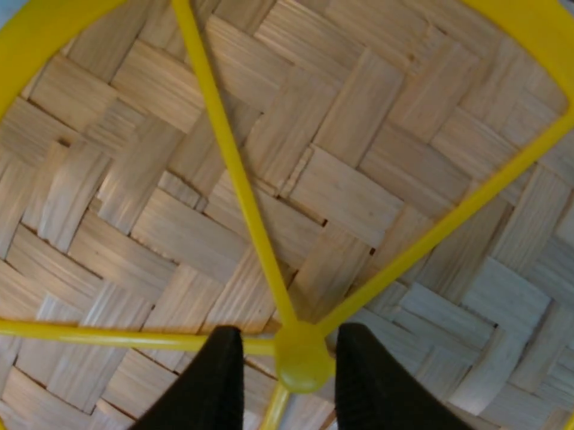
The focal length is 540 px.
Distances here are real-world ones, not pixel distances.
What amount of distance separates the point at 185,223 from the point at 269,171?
2.6 cm

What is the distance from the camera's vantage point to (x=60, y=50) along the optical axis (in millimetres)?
142

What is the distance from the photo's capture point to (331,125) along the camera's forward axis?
0.14m

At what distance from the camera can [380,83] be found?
5.63 inches

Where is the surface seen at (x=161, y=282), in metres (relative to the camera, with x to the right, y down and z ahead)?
(-0.034, 0.018, 0.146)

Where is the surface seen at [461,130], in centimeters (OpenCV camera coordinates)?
(4.7, -2.3, 14.7)

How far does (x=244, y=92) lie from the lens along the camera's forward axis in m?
0.14

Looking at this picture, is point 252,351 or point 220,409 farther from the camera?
point 252,351

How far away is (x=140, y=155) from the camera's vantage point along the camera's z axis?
0.467 feet

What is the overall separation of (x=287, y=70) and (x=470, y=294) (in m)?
0.08

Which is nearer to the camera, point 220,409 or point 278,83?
point 220,409

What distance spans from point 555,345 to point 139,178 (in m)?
0.13

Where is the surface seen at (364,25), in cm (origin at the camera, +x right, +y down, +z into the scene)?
(2.0, -4.9, 14.2)

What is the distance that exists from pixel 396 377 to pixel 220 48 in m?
0.09

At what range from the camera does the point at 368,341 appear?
0.10m

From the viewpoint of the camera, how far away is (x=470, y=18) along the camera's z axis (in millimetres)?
145

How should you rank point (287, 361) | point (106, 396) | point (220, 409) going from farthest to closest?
point (106, 396) → point (287, 361) → point (220, 409)

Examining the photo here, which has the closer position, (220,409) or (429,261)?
(220,409)

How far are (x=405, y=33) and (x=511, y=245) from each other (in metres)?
0.07

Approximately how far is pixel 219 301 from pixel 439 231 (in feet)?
0.20

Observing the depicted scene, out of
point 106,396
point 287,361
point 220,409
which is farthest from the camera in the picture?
point 106,396

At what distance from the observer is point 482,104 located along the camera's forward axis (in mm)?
147

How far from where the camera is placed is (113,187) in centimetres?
14.4
